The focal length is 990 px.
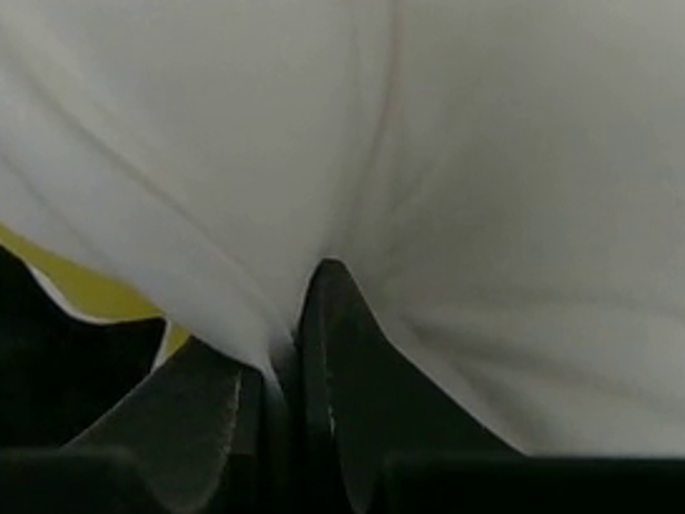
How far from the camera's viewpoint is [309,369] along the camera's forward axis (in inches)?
3.99

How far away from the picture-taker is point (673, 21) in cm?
23.1

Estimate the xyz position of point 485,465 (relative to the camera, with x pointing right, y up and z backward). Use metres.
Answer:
(0.005, -0.007, -0.034)

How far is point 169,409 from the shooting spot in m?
0.088

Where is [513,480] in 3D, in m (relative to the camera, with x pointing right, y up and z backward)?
(0.005, -0.007, -0.033)

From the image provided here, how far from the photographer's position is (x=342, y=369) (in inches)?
3.88

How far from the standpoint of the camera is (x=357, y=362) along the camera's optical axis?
10.1cm

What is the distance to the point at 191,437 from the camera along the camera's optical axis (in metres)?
0.082

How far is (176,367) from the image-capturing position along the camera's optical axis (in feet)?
0.326

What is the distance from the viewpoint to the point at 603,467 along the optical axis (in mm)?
34

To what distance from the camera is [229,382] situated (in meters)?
0.096

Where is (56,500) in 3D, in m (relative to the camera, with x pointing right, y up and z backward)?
(-0.009, -0.008, -0.032)
